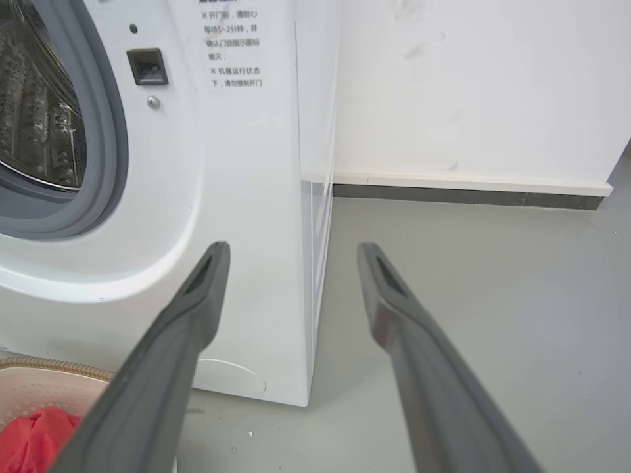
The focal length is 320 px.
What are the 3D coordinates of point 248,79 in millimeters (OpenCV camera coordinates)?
(-38, -89, 178)

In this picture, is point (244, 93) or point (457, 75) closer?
point (244, 93)

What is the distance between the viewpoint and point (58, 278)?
365 mm

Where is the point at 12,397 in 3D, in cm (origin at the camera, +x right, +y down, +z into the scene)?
(-42.3, 22.6, 40.2)

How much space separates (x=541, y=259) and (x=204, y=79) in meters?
0.81

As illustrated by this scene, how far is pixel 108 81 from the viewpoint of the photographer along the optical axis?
20.8 cm

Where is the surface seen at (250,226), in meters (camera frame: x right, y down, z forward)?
(-0.052, -0.008, 0.251)

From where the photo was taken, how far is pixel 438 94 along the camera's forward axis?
73.6 cm

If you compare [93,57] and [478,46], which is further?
[478,46]

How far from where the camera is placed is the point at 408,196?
2.985 ft

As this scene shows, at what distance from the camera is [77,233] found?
0.31 m

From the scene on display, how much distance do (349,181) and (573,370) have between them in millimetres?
609

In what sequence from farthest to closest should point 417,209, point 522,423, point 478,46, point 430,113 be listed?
point 417,209
point 430,113
point 478,46
point 522,423

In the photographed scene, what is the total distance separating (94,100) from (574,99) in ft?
2.90

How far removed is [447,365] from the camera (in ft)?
0.23

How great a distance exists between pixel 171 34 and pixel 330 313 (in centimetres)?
54.2

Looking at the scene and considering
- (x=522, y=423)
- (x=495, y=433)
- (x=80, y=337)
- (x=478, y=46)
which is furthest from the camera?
(x=478, y=46)

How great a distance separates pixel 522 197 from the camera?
86.2 centimetres

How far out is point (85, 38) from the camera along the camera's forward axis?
0.19 metres

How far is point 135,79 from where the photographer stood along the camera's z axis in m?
0.20

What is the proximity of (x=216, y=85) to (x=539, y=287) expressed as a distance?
0.74 metres

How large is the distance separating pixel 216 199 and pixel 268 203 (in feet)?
0.13

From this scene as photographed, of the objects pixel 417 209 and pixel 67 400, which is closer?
pixel 67 400
